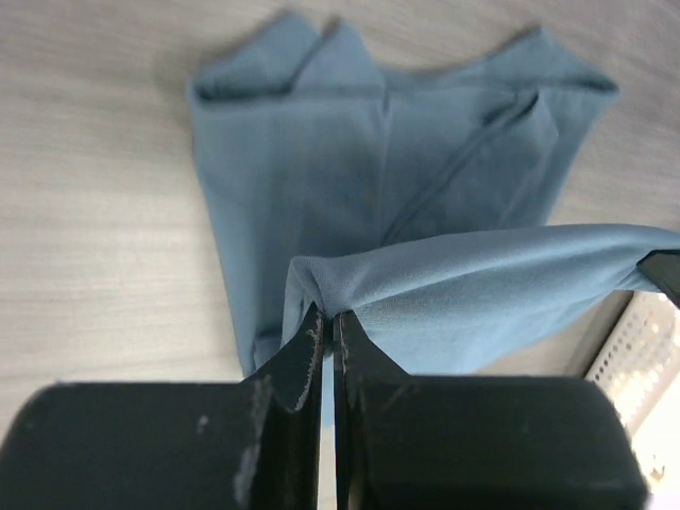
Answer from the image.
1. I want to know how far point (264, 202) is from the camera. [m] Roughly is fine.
0.22
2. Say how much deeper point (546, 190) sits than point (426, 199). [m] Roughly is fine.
0.04
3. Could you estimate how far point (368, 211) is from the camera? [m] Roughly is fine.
0.24
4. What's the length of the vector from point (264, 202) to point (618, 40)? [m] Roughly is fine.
0.26
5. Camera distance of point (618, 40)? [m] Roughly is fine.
0.28
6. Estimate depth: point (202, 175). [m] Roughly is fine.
0.20
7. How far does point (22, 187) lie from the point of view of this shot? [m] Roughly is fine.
0.17
